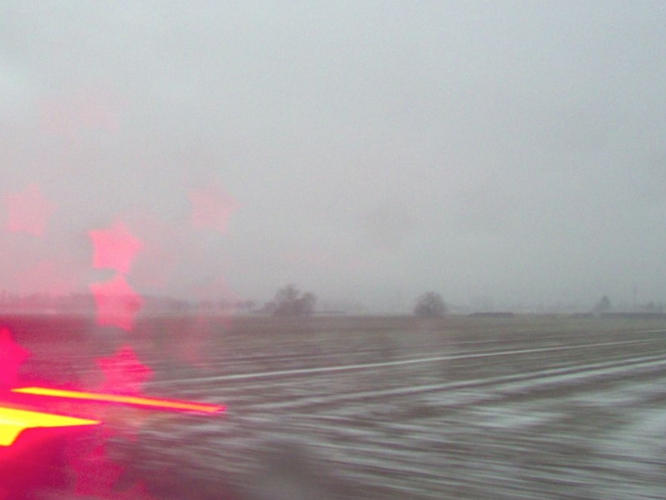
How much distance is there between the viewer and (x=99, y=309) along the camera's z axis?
3023 millimetres

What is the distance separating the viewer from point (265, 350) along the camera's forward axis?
5373 centimetres

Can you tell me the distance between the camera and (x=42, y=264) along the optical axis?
2.59m

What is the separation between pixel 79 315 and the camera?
303 centimetres

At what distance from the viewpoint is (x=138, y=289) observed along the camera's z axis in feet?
12.6

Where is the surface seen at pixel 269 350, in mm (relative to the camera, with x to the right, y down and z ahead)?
(-4443, 6694, 53606)

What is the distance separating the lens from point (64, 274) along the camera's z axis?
119 inches

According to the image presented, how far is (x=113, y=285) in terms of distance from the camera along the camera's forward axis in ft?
12.2

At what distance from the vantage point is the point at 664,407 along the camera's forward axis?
23614 millimetres

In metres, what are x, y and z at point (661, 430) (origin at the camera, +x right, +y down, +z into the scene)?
(6.82, 3.82, 18.51)

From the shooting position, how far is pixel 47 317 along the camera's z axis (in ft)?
10.4
